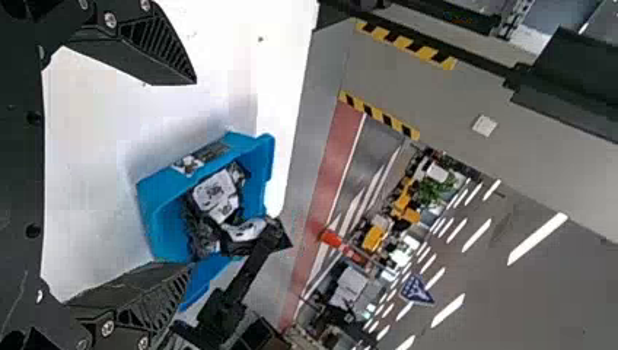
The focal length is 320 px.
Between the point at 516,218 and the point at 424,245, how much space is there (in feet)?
11.576

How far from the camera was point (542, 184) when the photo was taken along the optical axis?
7.131 ft

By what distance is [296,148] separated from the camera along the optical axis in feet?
8.929

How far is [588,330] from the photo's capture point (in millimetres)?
4027

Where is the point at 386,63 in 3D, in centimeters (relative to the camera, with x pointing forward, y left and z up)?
(240.4, -59.3, 84.5)

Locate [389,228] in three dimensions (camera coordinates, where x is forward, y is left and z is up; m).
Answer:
(9.032, -2.306, -1.560)

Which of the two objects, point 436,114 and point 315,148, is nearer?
point 436,114

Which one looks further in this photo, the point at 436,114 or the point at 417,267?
the point at 417,267

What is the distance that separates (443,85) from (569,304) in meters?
3.818

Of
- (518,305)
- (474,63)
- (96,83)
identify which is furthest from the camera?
(518,305)

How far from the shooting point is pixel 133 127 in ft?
1.266

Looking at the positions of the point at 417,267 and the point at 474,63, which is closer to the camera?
the point at 474,63

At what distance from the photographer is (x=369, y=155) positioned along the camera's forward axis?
5.037 m

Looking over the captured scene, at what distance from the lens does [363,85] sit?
8.577 ft

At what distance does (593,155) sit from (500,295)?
12.093 feet

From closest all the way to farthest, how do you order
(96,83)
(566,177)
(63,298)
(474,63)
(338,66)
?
(96,83), (63,298), (474,63), (566,177), (338,66)

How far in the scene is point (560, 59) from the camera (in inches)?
49.76

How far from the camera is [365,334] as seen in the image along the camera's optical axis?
24.256 feet

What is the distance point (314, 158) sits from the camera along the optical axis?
3184 mm

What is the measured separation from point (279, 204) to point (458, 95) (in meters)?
1.862

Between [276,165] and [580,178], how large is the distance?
2.238 m

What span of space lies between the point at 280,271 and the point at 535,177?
3.370 m

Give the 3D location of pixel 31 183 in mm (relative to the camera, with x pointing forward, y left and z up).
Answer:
(86, 77, -3)
